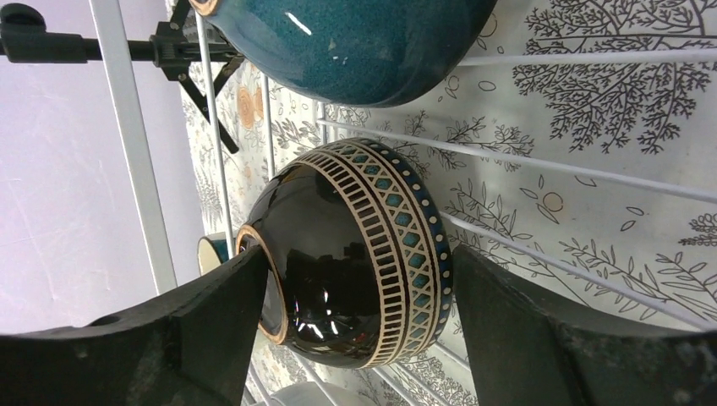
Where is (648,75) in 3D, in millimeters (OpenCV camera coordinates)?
(83, -38, 105)

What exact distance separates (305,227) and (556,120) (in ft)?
0.315

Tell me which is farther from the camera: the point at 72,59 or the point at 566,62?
the point at 72,59

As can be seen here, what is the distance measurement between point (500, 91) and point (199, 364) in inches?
5.32

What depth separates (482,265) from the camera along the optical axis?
0.375ft

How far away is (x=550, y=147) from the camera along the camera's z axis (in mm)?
131

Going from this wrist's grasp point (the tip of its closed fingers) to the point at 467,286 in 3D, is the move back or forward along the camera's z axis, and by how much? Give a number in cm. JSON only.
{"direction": "back", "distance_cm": 2.4}

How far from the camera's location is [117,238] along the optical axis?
568mm

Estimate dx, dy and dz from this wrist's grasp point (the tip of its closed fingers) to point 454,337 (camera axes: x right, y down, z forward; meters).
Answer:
(0.049, 0.050, 0.043)

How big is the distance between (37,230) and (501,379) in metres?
0.638

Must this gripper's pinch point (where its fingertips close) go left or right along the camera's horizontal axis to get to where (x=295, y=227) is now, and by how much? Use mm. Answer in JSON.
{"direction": "left", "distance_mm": 23}

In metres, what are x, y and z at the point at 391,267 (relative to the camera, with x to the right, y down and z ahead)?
(0.010, 0.021, 0.125)

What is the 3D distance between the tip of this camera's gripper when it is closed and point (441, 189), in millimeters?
54

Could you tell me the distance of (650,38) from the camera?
0.336ft

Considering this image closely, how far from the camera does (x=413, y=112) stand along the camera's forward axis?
0.179 m

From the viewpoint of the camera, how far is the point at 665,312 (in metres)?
0.114

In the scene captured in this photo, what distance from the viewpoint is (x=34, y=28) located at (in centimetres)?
23.0

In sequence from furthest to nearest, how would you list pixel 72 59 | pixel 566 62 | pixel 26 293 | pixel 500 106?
pixel 26 293 → pixel 72 59 → pixel 500 106 → pixel 566 62

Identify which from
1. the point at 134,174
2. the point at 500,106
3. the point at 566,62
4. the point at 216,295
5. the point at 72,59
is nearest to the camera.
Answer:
the point at 216,295

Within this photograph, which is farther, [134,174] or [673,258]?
[134,174]

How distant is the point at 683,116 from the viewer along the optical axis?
0.330 ft

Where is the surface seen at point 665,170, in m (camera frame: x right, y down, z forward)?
(0.089, -0.011, 0.106)

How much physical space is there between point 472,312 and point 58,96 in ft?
1.969

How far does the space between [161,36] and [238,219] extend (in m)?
0.219

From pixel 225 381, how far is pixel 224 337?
12mm

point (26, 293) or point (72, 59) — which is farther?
point (26, 293)

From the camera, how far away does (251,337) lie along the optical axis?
0.125 m
